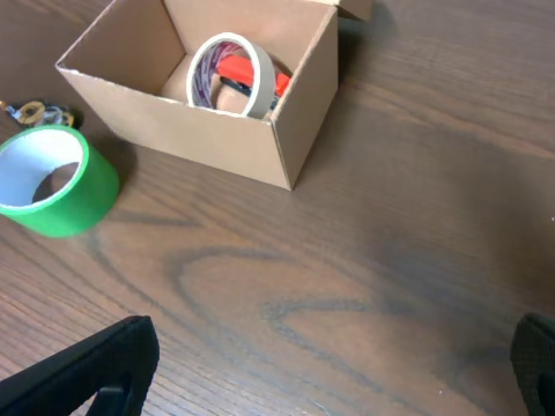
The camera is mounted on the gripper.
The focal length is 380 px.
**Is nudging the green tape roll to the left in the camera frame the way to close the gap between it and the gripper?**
No.

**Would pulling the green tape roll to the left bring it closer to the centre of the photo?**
No.

